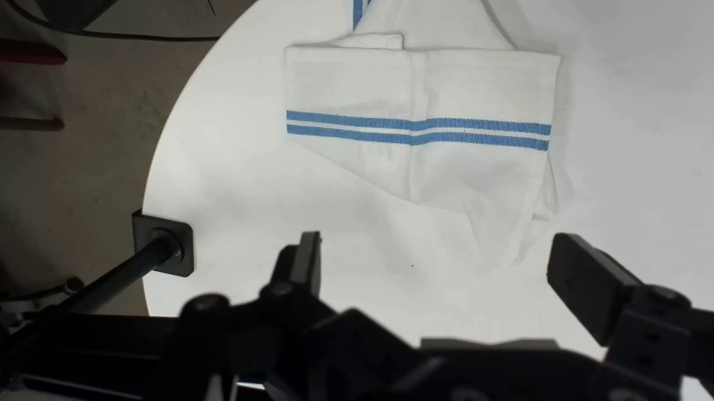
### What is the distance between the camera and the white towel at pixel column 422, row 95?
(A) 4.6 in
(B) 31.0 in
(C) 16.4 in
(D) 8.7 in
C

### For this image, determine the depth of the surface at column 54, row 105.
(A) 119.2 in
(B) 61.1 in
B

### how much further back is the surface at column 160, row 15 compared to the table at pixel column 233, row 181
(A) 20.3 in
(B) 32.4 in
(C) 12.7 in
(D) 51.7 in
B

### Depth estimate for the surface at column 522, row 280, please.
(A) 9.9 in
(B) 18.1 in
B

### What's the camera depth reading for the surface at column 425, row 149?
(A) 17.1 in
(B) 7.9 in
A

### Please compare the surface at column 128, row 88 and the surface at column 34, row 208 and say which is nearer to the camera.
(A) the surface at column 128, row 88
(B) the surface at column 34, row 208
A

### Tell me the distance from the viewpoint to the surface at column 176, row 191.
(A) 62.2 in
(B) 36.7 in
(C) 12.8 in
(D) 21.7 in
D

